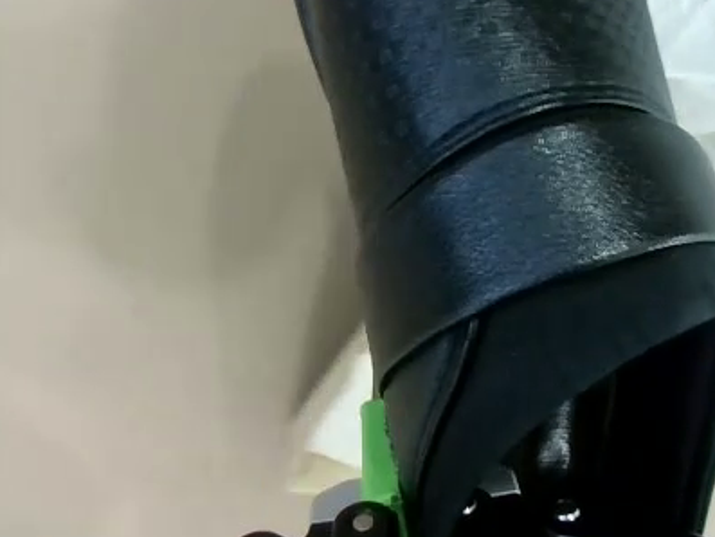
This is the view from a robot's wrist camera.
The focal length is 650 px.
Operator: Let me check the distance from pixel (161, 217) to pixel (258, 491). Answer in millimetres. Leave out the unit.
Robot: 230
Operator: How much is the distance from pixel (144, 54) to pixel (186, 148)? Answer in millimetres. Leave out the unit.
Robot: 57
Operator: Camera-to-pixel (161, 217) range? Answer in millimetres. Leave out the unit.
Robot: 360
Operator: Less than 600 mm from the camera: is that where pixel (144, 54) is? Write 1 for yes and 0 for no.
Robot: 1
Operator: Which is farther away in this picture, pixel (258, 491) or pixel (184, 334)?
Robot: pixel (258, 491)
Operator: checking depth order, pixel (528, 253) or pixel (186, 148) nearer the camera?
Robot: pixel (528, 253)
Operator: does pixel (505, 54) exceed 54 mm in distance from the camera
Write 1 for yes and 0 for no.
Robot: 1
